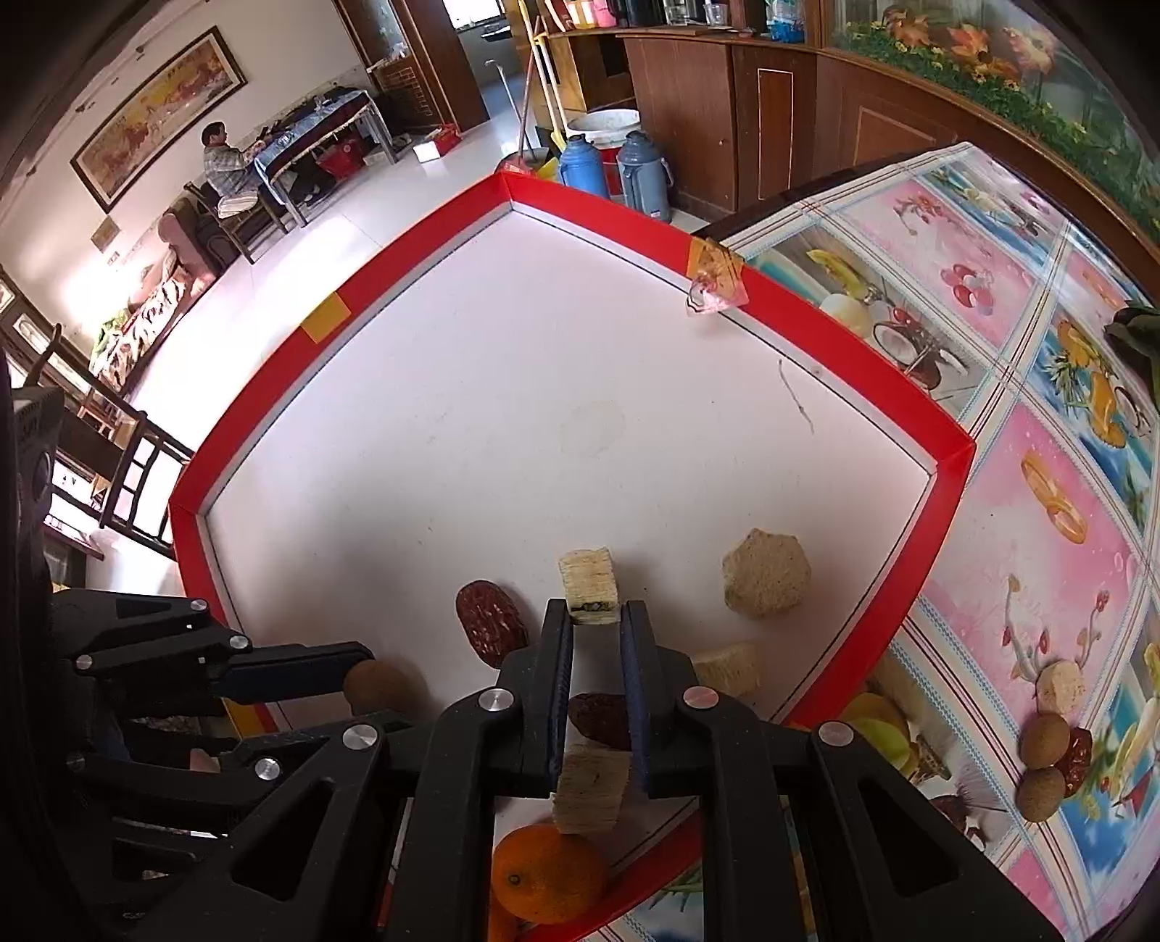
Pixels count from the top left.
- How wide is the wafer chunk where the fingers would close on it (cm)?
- 1.4cm
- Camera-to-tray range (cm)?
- 13.0cm
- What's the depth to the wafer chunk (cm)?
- 11.7cm
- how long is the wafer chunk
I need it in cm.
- 2.1cm
